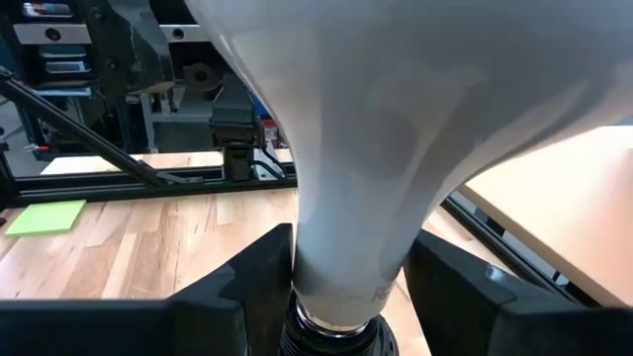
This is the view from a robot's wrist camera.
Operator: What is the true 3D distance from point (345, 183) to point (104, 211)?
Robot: It comes to 54.4 cm.
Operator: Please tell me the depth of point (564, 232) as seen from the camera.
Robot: 52.5 cm.
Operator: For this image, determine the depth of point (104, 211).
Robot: It's about 49.5 cm away.
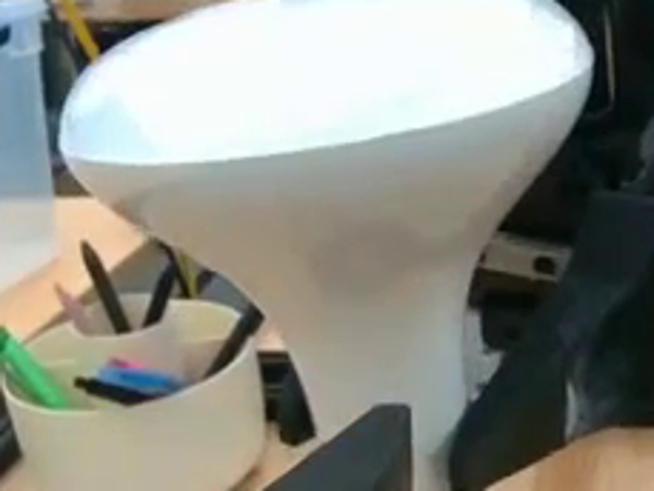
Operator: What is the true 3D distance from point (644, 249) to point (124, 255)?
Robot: It comes to 83.1 cm.
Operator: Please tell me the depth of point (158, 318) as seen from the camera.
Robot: 57.0 cm.
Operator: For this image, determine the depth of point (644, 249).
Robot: It's about 21.0 cm away.
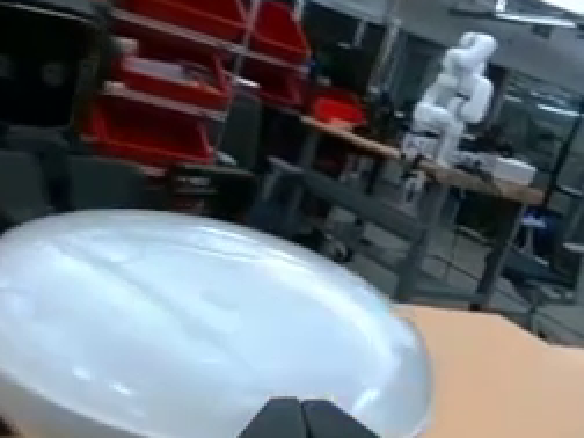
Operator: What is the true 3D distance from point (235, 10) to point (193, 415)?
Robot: It comes to 358.8 cm.
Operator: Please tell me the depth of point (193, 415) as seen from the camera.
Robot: 11.2 cm.
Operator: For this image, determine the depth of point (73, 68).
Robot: It's about 26.5 cm away.
